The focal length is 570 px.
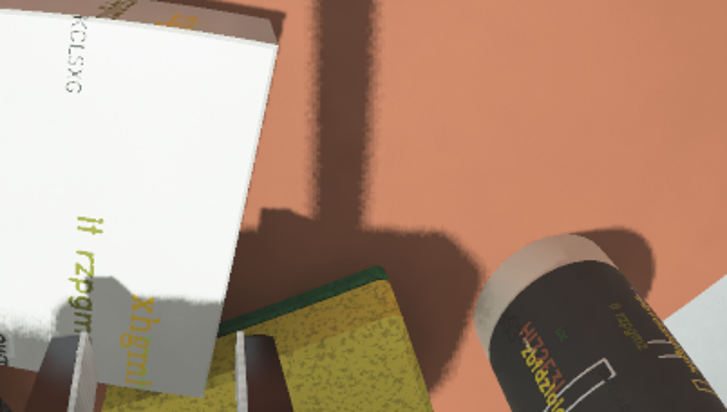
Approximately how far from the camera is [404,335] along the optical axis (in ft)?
0.49

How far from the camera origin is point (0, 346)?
0.12 m

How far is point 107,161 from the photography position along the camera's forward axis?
0.342ft

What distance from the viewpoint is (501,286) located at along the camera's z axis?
0.17 m

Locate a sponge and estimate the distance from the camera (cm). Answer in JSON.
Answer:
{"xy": [328, 380], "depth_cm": 15.1}

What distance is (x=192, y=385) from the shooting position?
0.445 ft

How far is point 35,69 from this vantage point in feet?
0.30

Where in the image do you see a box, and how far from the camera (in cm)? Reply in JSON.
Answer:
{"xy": [105, 176], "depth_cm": 10.6}

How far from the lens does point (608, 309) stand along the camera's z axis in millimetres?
143

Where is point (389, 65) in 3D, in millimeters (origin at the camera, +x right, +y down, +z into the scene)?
(7, -35, 140)

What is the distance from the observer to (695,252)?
0.19 metres

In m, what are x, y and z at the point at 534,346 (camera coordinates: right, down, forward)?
(0.047, 0.036, 0.148)
